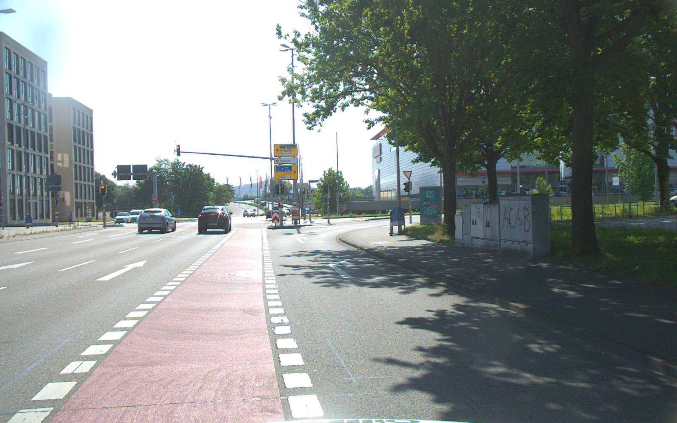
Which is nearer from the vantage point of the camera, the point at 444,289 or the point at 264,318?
the point at 264,318

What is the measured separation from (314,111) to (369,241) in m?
5.99

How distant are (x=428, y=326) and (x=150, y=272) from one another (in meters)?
8.59

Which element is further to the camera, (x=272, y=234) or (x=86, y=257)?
(x=272, y=234)

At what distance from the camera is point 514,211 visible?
51.4ft

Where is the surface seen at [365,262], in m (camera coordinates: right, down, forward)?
(0.60, 1.50, 16.38)

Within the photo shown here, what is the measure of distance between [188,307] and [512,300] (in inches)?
198

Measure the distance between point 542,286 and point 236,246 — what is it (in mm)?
15434

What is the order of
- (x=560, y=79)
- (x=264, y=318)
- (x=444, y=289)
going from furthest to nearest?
(x=560, y=79) → (x=444, y=289) → (x=264, y=318)

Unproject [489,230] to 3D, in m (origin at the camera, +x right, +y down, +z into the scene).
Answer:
(4.44, 0.65, 17.36)

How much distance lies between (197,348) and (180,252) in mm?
14612

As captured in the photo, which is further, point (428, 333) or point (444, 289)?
point (444, 289)

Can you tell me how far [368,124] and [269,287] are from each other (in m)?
15.4

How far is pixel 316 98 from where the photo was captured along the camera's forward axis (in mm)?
25500

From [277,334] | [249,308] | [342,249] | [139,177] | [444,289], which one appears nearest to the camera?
[277,334]

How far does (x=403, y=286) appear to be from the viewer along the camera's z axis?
36.7 feet

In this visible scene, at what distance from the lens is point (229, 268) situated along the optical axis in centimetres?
1477

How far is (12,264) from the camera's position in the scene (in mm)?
15566

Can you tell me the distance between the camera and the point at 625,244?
15477 millimetres

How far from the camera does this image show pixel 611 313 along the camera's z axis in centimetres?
765

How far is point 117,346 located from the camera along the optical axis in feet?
20.6

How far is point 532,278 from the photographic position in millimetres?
11307

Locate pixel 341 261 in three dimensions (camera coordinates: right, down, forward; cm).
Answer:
(-9, 151, 1693)
